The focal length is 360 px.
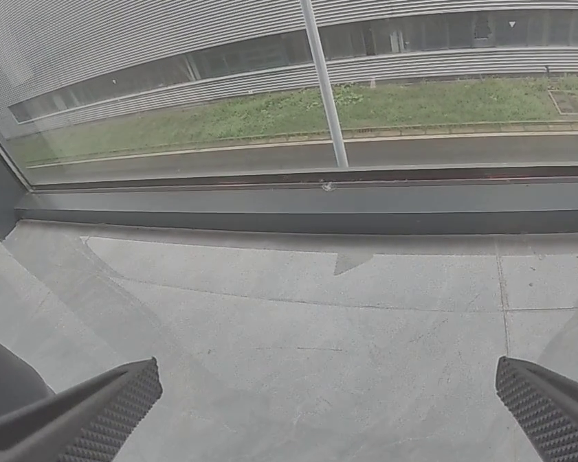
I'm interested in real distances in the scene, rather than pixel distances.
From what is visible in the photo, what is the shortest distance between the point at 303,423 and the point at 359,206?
0.981 feet

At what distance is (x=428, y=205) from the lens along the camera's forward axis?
47.4cm

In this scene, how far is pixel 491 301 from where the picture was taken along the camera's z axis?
0.400 m

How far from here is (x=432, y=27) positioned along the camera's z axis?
36.7 centimetres

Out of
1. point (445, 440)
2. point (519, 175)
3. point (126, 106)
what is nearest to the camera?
point (445, 440)

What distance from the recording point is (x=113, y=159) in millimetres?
711

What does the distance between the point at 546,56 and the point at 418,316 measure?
0.366 metres

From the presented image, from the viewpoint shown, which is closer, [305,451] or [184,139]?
[305,451]

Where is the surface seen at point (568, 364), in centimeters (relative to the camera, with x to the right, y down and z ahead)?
(30.2, 15.8, 31.7)

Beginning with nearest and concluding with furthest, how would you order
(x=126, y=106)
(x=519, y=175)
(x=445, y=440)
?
1. (x=445, y=440)
2. (x=519, y=175)
3. (x=126, y=106)

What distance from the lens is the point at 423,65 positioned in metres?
0.405

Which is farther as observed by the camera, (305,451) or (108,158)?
(108,158)

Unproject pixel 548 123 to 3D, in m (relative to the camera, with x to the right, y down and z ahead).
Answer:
(0.358, -0.140, 0.400)

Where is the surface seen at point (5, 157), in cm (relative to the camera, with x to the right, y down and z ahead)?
(-78.2, -17.8, 82.4)

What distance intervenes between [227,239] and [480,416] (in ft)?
1.477

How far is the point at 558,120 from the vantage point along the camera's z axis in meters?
0.392

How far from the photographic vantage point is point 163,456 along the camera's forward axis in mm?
384

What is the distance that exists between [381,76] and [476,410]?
41.7 cm

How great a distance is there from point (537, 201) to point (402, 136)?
214 mm

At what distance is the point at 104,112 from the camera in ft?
2.037

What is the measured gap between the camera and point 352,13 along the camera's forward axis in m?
0.383

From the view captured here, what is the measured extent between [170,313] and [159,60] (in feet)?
1.287
